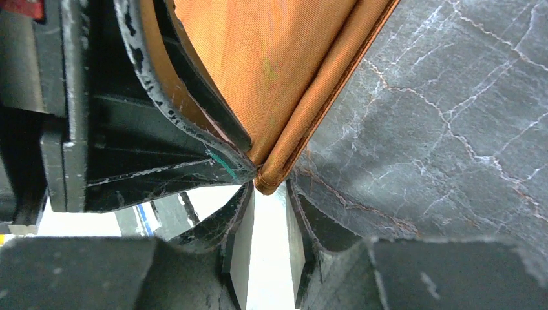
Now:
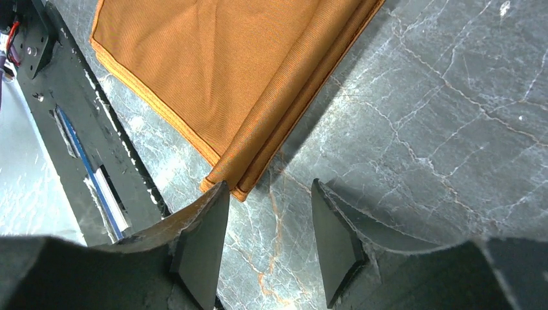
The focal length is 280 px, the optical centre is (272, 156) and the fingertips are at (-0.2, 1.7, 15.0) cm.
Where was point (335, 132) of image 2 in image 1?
[369, 125]
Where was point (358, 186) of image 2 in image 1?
[398, 192]
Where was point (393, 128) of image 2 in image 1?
[444, 119]
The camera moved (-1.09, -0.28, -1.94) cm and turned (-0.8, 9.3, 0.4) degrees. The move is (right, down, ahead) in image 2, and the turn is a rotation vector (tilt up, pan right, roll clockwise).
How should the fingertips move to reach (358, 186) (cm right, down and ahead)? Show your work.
Match in image 1: (398, 192)
Lens distortion: small
With the camera's turn undone = (398, 192) rotated by (0.8, -9.3, -0.4) degrees = (347, 185)
Shift in x = 347 − 358 = -11 px
Pixels from centre = 347 − 272 = 75 px
Depth = (focal length × move right − pixels from centre × move ahead) ÷ shift = (280 × (-1.09) − 75 × (-1.94)) ÷ (-11) = (-305.2 − (-145.5)) ÷ (-11) = -159.7 ÷ (-11) = 14.5 cm
Right of the camera = (x − centre x) × depth ÷ focal length = (358 − 272) × 14.5 ÷ 280 = 4.5 cm
Down from the camera = (y − centre y) × depth ÷ focal length = (186 − 156) × 14.5 ÷ 280 = 1.6 cm
Offset = (right, down, depth) − fingertips = (4.5, 1.6, 14.5) − (-0.2, 1.7, 15.0) = (4.7, -0.1, -0.5) cm
Between the fingers? maybe
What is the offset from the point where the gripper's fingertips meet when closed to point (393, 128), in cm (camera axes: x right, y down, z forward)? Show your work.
Match in image 1: (444, 119)
Lens distortion: small
With the camera's turn undone = (444, 119) rotated by (0.8, -9.3, -0.4) degrees = (387, 117)
Shift in y = 117 − 128 = -11 px
Pixels from centre = 117 − 156 = -39 px
Depth = (focal length × move down − pixels from centre × move ahead) ÷ shift = (280 × (-0.28) − (-39) × (-1.94)) ÷ (-11) = (-78.4 − 75.66) ÷ (-11) = -154.06 ÷ (-11) = 14.0 cm
Right of the camera = (x − centre x) × depth ÷ focal length = (393 − 272) × 14.0 ÷ 280 = 6.0 cm
Down from the camera = (y − centre y) × depth ÷ focal length = (128 − 156) × 14.0 ÷ 280 = -1.4 cm
Offset = (right, down, depth) − fingertips = (6.0, -1.4, 14.0) − (-0.2, 1.7, 15.0) = (6.2, -3.1, -1.0) cm
Between the fingers? no
